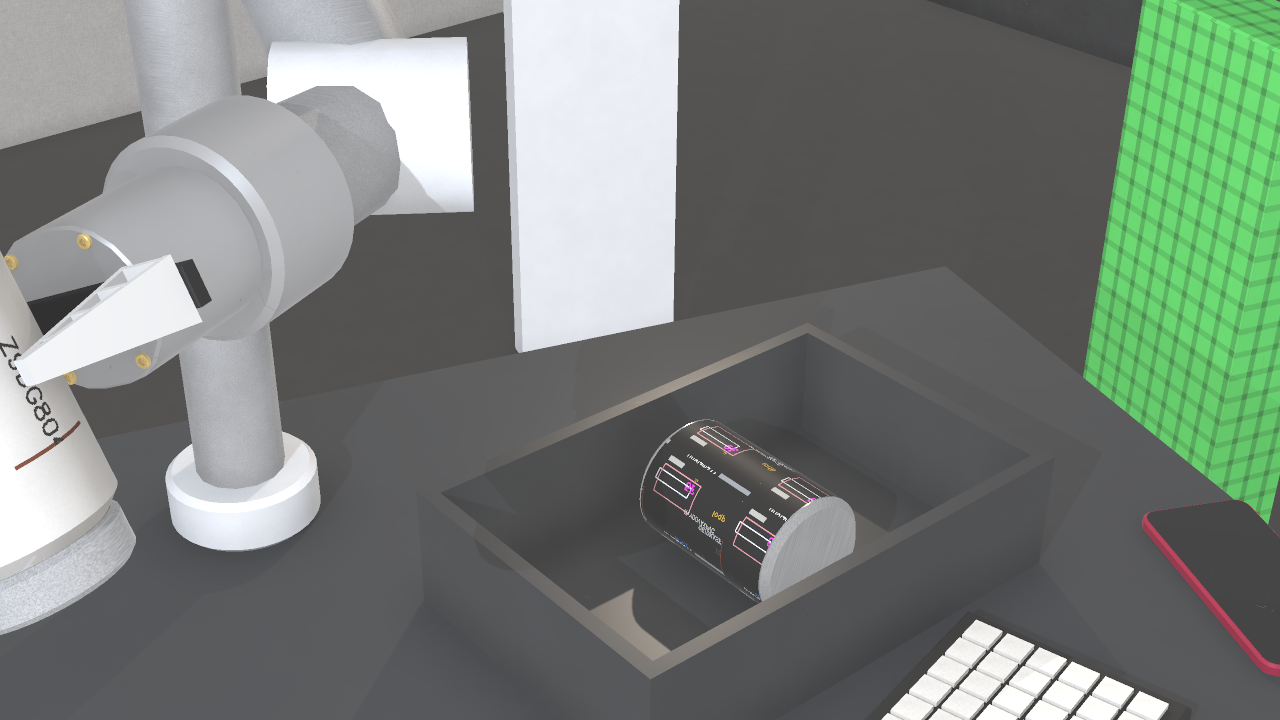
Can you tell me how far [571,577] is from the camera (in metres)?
1.009

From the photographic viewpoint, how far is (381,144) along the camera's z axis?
0.638 metres

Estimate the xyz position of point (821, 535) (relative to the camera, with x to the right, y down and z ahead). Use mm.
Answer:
(100, 96, 959)

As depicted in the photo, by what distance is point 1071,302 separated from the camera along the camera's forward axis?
317.3cm

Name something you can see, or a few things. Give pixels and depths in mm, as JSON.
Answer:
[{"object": "can", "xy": [743, 510], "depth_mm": 957}]

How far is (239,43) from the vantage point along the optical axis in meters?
4.020

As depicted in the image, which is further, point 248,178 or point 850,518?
point 850,518

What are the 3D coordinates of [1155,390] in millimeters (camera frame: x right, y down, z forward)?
(717, 42, 2427)

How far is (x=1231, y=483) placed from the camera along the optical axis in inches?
93.60

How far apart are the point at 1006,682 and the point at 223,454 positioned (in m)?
0.461

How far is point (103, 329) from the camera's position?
49.2 centimetres

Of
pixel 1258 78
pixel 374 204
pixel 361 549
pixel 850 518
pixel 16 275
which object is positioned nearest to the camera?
pixel 16 275

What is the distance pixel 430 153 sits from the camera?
0.649m

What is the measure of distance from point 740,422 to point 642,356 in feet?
0.489

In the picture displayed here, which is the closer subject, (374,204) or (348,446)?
(374,204)

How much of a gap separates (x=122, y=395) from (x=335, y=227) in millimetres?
2401

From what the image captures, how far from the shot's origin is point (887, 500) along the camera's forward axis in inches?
42.43

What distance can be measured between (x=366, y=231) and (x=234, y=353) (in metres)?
2.451
